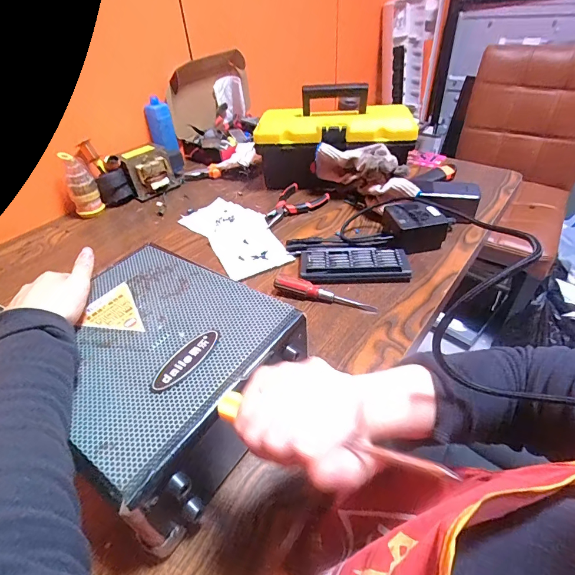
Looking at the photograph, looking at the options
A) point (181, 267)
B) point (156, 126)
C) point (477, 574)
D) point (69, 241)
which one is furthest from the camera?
point (156, 126)

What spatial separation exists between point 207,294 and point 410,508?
0.962ft

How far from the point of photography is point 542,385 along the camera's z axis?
0.924 ft

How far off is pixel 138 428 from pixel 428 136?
1.317 m

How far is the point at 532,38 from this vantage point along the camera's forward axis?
3.730 ft

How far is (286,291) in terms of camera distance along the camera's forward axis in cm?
50.5

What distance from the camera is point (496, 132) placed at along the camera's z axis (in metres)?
1.129

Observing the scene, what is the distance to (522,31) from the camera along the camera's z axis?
1126 mm

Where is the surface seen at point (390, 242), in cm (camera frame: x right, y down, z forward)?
(16.0, -7.0, 57.2)

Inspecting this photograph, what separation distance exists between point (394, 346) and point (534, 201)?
0.972 meters

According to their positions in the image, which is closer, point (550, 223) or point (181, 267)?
point (181, 267)

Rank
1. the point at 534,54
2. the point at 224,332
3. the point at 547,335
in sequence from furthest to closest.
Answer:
the point at 547,335, the point at 534,54, the point at 224,332

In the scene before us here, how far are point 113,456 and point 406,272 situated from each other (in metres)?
0.415

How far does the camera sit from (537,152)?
3.841 ft

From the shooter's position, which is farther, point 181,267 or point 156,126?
point 156,126

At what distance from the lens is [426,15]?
117.4 centimetres

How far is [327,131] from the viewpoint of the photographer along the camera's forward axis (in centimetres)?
66.9

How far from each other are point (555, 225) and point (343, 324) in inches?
38.99

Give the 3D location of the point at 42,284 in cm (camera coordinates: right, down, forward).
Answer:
(-22.9, -0.2, 34.4)

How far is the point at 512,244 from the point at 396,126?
592 mm

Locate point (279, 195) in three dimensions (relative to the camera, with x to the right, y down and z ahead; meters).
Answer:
(-0.016, -0.181, 0.724)

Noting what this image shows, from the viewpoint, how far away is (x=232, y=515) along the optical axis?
1.005ft

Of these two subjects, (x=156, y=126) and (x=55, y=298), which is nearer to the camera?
(x=55, y=298)
